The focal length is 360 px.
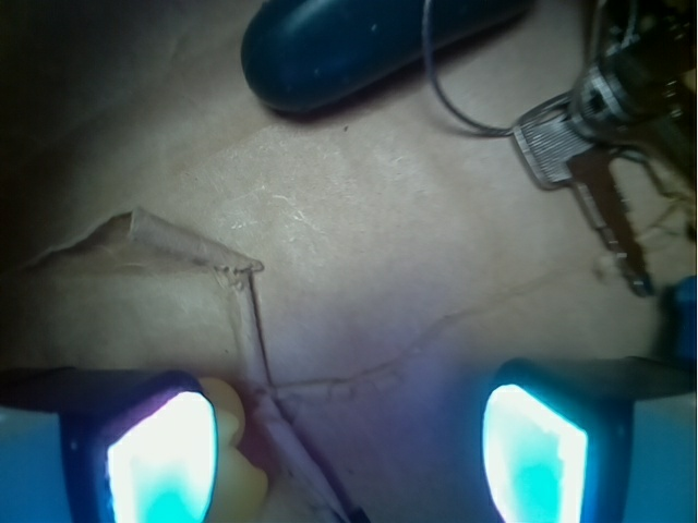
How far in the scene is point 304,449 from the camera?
0.08 meters

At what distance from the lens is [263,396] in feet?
0.27

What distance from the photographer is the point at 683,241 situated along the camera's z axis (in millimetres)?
78

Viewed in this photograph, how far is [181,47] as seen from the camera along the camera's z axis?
85 millimetres

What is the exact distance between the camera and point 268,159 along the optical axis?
8.5 centimetres

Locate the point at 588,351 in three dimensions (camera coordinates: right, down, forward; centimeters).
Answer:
(5.9, 1.9, 7.9)

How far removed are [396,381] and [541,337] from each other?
35mm

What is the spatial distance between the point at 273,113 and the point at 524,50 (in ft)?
0.20

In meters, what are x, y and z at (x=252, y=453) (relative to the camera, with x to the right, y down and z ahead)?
(-0.019, 0.044, 0.082)

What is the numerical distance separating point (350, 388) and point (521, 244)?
5.1 cm

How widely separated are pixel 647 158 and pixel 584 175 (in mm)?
17

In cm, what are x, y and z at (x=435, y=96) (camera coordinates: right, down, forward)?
(2.4, -4.0, 8.3)

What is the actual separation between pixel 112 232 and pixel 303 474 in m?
0.07

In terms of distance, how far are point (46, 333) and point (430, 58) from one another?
0.11m

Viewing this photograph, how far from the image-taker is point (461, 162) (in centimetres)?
8.2

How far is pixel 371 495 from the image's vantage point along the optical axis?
0.08 meters

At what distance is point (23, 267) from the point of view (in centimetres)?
8.7

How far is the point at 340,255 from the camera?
83 mm
